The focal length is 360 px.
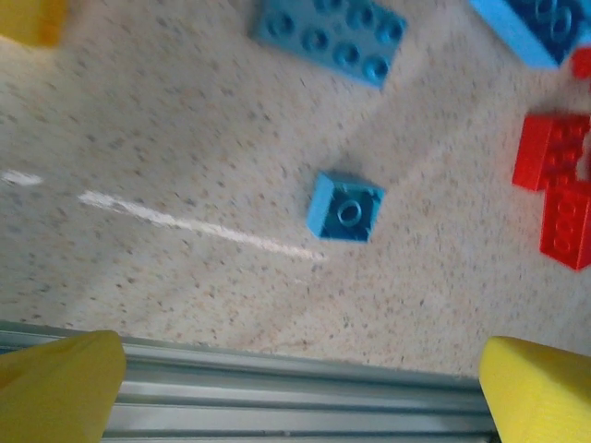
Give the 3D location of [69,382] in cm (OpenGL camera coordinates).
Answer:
(-4.6, -3.3, -7.3)

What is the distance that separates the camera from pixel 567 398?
0.064 metres

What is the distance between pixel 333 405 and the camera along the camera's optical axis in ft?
0.957

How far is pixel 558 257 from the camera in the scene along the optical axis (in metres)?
0.276

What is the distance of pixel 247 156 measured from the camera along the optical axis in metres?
0.181

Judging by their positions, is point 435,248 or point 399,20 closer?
point 399,20

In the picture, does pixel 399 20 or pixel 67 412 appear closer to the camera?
pixel 67 412

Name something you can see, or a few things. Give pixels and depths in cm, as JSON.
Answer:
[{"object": "small blue brick", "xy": [346, 208], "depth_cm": 18.8}, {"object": "larger blue brick", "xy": [331, 35], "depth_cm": 15.1}]

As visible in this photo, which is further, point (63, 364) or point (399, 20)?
point (399, 20)

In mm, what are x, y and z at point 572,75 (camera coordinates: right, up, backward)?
(177, 93, -227)

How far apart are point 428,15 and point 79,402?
21.1 centimetres

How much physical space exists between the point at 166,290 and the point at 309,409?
0.534ft

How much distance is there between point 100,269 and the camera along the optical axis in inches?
7.10

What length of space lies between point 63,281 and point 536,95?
0.293m

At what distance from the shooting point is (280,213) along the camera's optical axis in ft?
0.658

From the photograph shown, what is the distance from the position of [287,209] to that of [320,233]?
0.083 feet

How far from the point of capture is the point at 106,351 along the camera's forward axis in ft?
0.283

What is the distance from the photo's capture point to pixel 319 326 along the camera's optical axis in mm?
245
